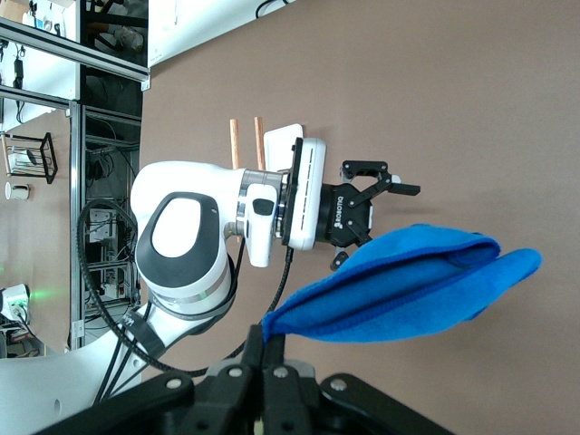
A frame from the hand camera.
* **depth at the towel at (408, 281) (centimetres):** 18.8
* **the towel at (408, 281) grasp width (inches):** 2.3
